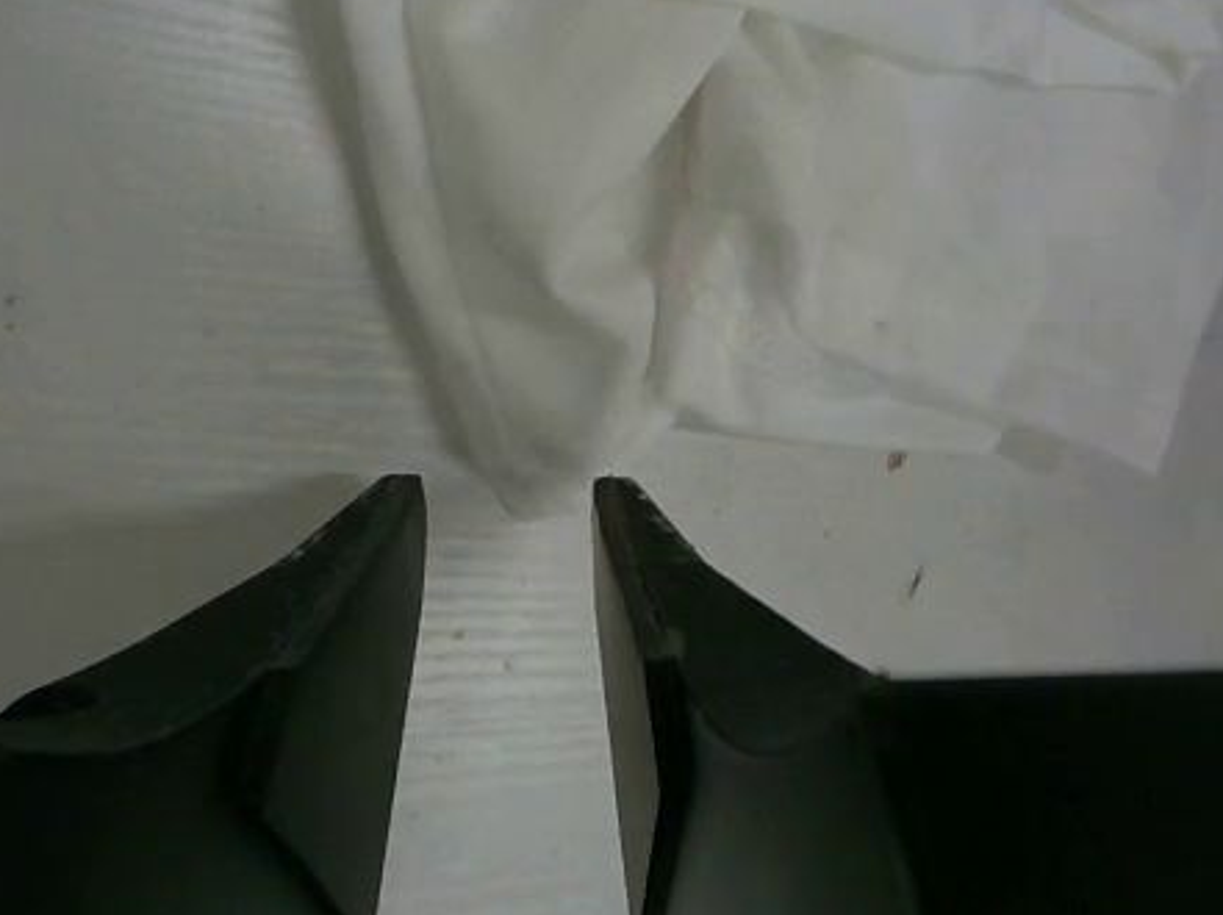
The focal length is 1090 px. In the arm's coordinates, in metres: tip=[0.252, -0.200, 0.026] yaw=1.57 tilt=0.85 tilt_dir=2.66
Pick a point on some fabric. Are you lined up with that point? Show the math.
Fabric: pixel (825, 54)
Going straight down, the gripper lands at: (454, 476)
Error right in the picture ≈ 0.066 m
Error up in the picture ≈ 0.065 m
Picture right, in the arm's axes = (cos(yaw), sin(yaw)) = (cos(1.57), sin(1.57)) = (0.001, 1.000)
Picture up, in the arm's axes = (-sin(yaw), cos(yaw)) = (-1.000, 0.001)
Move = error right · picture right + error up · picture up = 0.066 · (0.001, 1.000) + 0.065 · (-1.000, 0.001) = (-0.065, 0.066) m
New position = tip + move = (0.252, -0.200) + (-0.065, 0.066) = (0.187, -0.134) m
Distance to move = √((-0.065)² + 0.066²) = 0.093 m
Lined up (within 0.02 m)? 0.093 ≥ 0.02, so no
